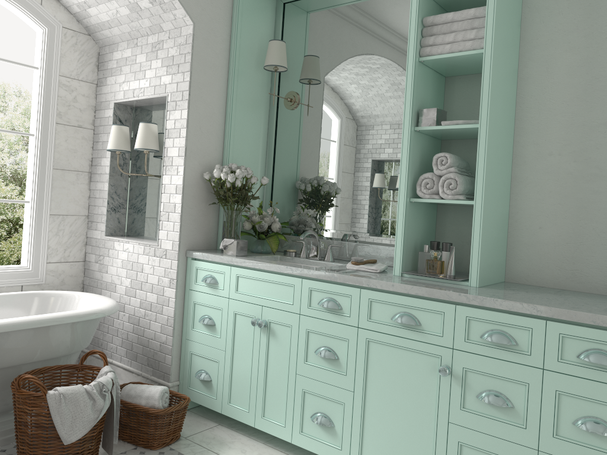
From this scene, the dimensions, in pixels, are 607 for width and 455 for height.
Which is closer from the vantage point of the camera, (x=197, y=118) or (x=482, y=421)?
(x=482, y=421)

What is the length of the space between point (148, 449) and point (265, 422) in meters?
0.71

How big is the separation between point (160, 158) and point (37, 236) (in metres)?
1.13

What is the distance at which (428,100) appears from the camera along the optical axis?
10.5 feet

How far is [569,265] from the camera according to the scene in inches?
113

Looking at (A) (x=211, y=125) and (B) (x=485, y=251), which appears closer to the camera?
(B) (x=485, y=251)

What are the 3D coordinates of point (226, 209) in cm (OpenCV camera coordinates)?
(-58, 3, 395)

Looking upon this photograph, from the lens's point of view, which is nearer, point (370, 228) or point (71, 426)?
point (71, 426)

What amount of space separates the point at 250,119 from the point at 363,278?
5.96 ft

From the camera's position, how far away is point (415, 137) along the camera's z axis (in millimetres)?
3081

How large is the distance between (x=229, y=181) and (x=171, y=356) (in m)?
1.30

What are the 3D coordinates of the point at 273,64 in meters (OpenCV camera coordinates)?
(-0.22, -1.05, 3.89)

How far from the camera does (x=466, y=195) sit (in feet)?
9.52

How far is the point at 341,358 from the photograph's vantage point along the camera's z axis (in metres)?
2.91

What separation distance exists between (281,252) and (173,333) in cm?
99

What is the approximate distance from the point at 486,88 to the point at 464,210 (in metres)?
0.81

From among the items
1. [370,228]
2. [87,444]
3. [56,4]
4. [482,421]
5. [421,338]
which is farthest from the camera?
[56,4]

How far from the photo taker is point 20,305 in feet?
12.3

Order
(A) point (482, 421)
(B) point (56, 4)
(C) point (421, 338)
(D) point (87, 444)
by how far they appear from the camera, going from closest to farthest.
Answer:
(A) point (482, 421) < (C) point (421, 338) < (D) point (87, 444) < (B) point (56, 4)

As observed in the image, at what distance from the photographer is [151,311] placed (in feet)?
12.6

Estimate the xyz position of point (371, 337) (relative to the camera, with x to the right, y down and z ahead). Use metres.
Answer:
(0.36, 0.71, 2.79)

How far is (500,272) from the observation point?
3.01 metres

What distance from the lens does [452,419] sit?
8.21 ft
